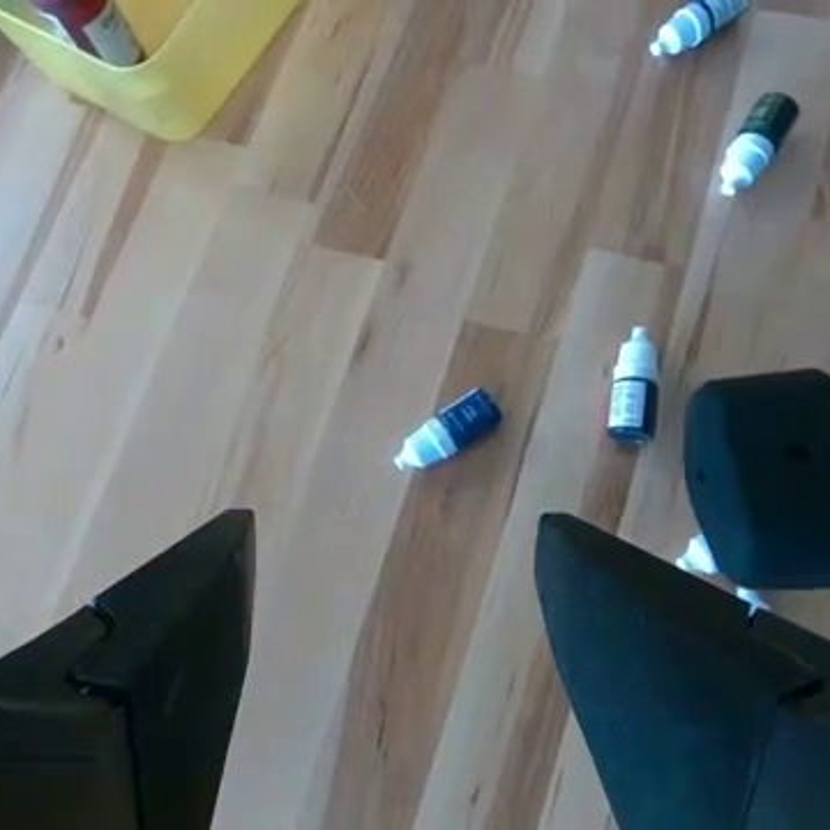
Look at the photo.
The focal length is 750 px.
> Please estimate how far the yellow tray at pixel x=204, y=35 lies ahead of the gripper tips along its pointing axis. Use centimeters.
30.9
